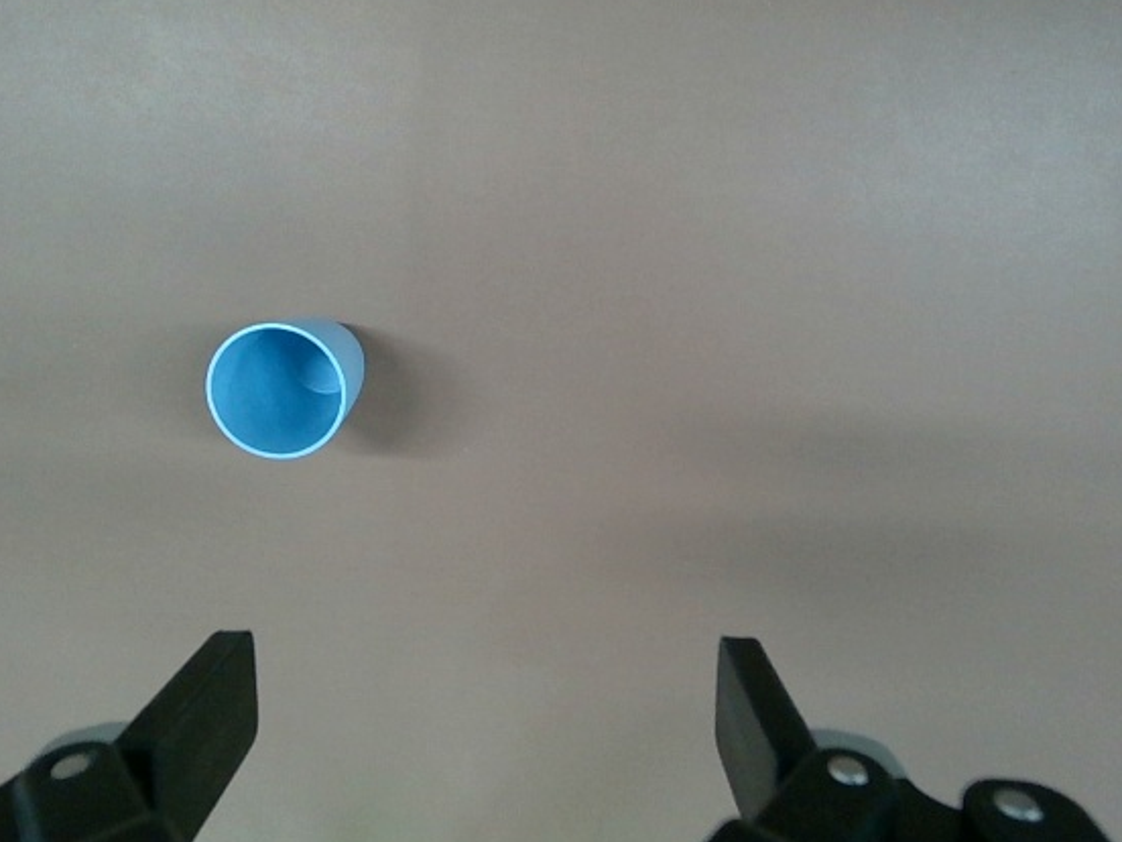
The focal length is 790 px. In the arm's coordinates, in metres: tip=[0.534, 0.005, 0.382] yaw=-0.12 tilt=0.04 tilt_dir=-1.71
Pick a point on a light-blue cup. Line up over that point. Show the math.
Light-blue cup: pixel (285, 379)
Going straight down, the gripper lands at: (524, 366)
Gap right in the image ≈ -0.163 m
Gap up in the image ≈ -0.005 m
Image right, in the arm's axes = (cos(yaw), sin(yaw)) = (cos(-0.12), sin(-0.12)) = (0.993, -0.120)
Image up, in the arm's axes = (-sin(yaw), cos(yaw)) = (0.120, 0.993)
Move = gap right * image right + gap up * image up = -0.163 * (0.993, -0.120) + (-0.005) * (0.120, 0.993) = (-0.162, 0.015) m
Target = tip + move = (0.534, 0.005) + (-0.162, 0.015) = (0.372, 0.020) m
Length of the move = sqrt((-0.162)^2 + 0.015^2) = 0.163 m
Already lined up (within 0.02 m)? 0.163 >= 0.02, so no
